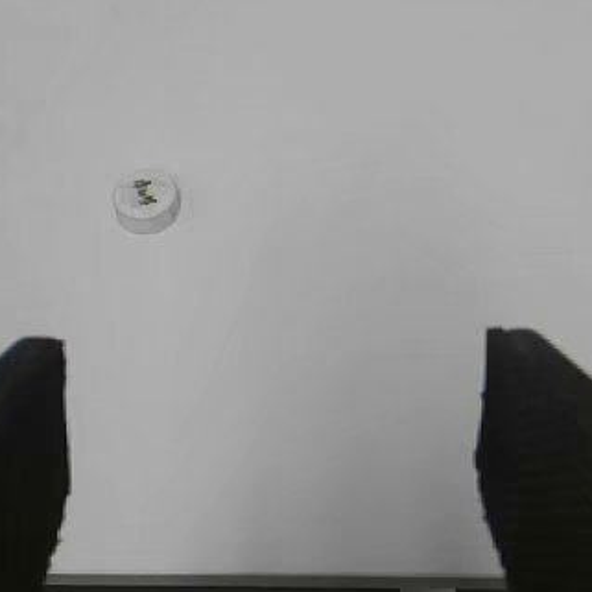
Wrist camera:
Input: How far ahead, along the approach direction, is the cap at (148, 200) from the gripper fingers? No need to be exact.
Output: 11 inches
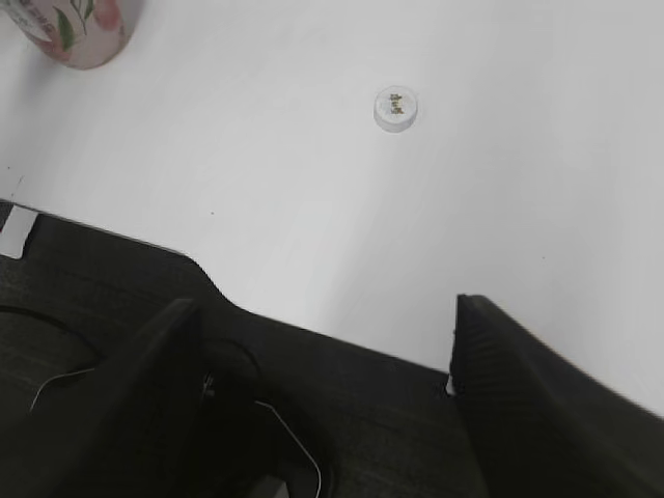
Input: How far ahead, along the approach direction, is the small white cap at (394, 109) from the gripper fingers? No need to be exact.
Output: 10 inches
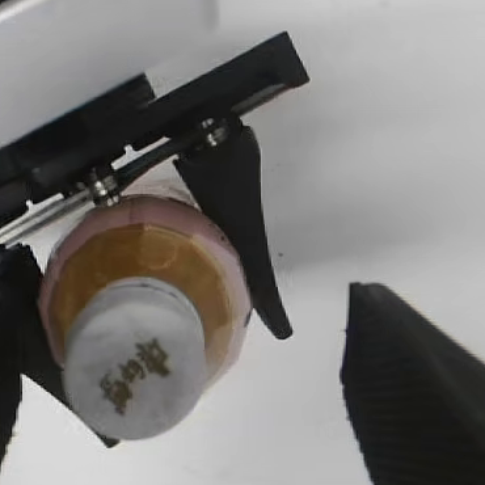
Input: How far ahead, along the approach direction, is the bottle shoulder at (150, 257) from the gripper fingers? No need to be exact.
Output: 2 inches
